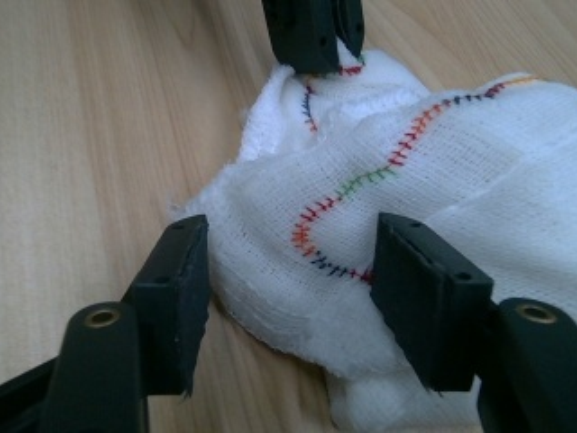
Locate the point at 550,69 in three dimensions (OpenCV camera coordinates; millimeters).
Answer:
(142, -80, 223)

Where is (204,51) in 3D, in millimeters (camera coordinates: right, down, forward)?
(-34, -66, 155)

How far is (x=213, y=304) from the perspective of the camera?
108 mm

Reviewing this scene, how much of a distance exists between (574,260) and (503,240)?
0.047 ft

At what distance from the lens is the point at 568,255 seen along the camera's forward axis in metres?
0.094

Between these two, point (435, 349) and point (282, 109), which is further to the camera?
point (282, 109)

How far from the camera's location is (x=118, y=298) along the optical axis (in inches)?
4.11

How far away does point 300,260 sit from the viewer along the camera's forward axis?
0.099 meters

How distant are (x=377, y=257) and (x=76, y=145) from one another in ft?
0.323

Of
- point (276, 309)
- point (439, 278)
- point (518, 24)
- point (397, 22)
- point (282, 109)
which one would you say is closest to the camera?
point (439, 278)

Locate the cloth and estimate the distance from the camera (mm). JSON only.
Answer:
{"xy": [464, 163], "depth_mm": 99}

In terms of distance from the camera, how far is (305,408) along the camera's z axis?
10.7 centimetres

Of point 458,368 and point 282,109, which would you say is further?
point 282,109

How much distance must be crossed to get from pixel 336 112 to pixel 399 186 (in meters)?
0.024

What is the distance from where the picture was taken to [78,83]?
130 millimetres

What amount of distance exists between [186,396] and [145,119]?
9.0cm

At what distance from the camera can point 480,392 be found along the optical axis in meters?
0.070

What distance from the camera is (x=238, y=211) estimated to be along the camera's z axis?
0.303 ft
